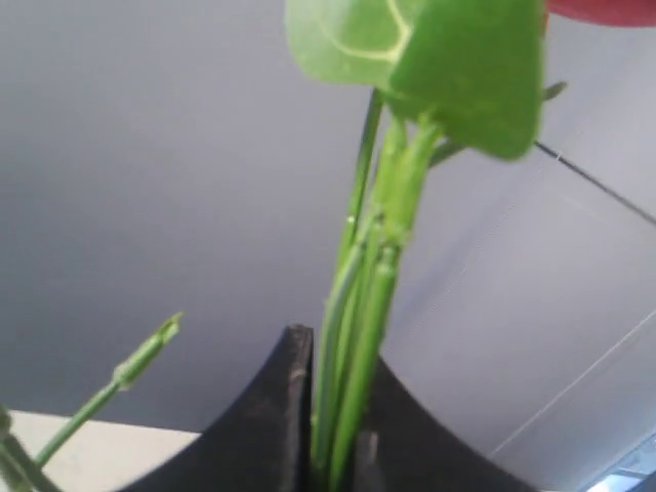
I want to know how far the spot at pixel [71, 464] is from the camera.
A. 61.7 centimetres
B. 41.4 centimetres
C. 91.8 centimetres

B

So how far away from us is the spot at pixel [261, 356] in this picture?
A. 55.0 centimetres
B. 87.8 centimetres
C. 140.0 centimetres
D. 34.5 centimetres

B

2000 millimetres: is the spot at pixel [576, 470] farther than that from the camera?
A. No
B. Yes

A

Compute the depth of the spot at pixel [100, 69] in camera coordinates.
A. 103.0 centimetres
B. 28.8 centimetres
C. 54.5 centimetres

C

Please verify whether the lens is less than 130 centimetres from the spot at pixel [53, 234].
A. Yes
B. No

A

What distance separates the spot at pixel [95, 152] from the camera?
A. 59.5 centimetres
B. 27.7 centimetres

A

